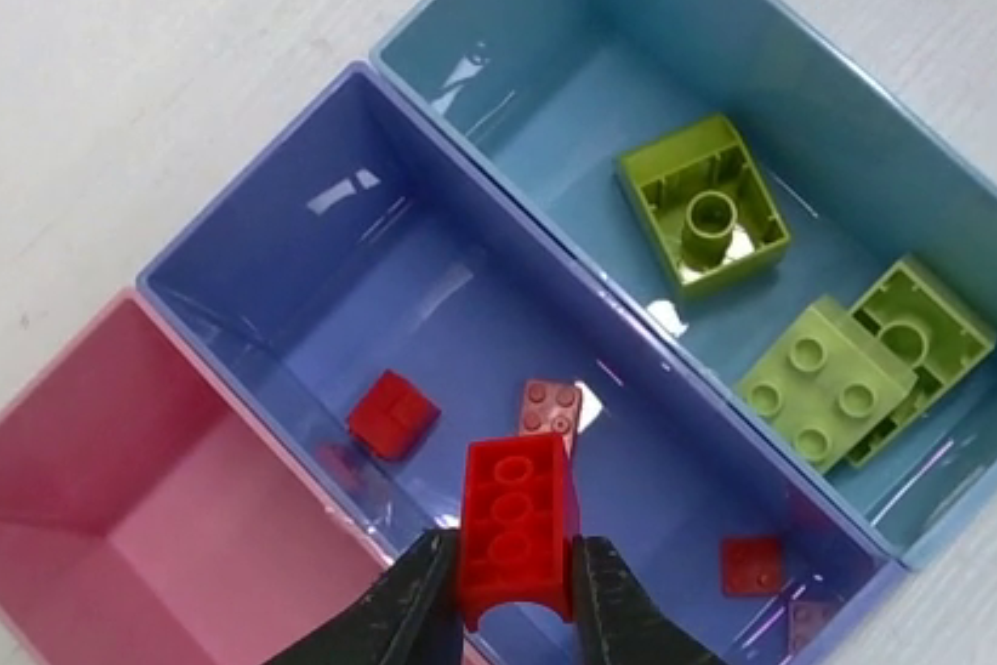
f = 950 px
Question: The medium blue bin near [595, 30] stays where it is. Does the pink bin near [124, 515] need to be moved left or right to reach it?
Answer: Right.

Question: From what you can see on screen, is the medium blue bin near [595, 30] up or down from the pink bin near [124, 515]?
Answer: Up.

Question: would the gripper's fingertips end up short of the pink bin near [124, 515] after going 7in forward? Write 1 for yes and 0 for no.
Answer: 0

